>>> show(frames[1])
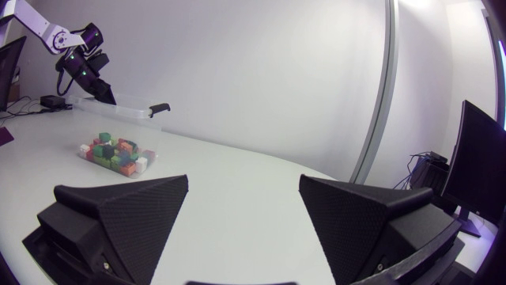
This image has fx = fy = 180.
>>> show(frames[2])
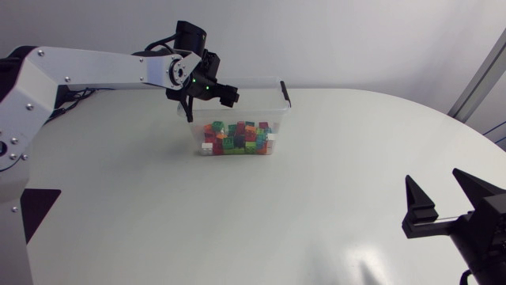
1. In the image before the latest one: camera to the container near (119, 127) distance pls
About 0.333 meters
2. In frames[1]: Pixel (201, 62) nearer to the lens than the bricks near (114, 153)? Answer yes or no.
No
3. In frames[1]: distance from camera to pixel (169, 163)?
About 0.510 meters
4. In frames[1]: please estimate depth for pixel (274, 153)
About 0.847 meters
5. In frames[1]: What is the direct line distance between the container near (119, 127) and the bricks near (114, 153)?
About 0.076 meters
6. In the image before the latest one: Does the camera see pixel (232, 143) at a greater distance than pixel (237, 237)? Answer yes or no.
Yes
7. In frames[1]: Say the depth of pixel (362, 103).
About 0.794 meters
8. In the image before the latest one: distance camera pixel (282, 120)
About 0.808 meters
